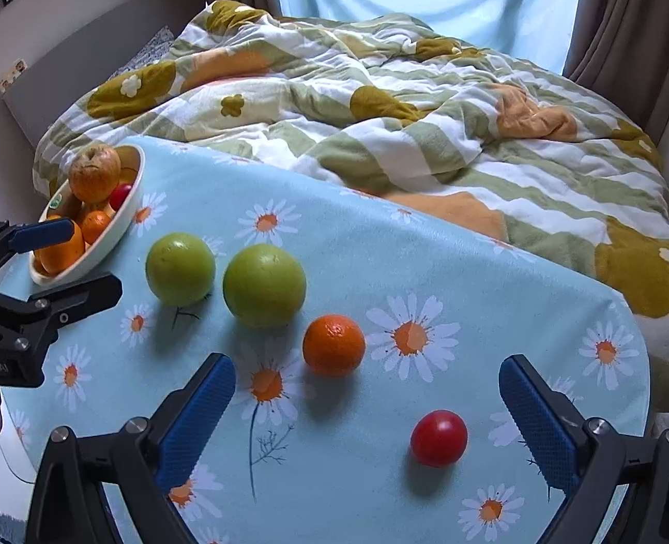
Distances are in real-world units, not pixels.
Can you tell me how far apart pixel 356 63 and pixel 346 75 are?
8.6cm

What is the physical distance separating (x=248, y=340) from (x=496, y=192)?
45.4 centimetres

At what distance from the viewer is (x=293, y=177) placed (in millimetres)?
291

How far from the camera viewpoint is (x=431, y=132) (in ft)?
1.553

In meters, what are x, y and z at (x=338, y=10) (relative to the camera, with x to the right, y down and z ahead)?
(-0.014, -1.208, 1.105)

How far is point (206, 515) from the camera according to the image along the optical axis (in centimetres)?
14.9

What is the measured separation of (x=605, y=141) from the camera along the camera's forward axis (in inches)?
20.07

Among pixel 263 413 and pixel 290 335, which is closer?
pixel 263 413

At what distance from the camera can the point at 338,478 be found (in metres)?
0.158

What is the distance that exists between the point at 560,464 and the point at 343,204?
0.237m

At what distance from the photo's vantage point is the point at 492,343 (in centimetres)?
18.7

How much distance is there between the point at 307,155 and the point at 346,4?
3.927 feet

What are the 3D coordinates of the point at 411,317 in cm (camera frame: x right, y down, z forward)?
(5.0, 3.0, 20.4)

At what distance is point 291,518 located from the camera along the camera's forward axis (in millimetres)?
147

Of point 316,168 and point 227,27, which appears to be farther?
point 227,27

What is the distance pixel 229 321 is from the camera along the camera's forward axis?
0.718ft

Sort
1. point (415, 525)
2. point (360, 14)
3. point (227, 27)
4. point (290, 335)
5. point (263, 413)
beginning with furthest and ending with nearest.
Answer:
point (360, 14), point (227, 27), point (290, 335), point (263, 413), point (415, 525)

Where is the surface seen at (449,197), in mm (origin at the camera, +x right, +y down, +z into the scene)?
(174, -114, 454)

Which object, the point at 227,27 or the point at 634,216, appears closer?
the point at 634,216

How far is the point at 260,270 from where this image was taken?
0.590 feet

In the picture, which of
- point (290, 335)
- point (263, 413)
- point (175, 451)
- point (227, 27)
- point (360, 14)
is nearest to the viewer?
point (175, 451)

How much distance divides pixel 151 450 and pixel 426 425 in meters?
0.135

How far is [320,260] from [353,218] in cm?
4.6
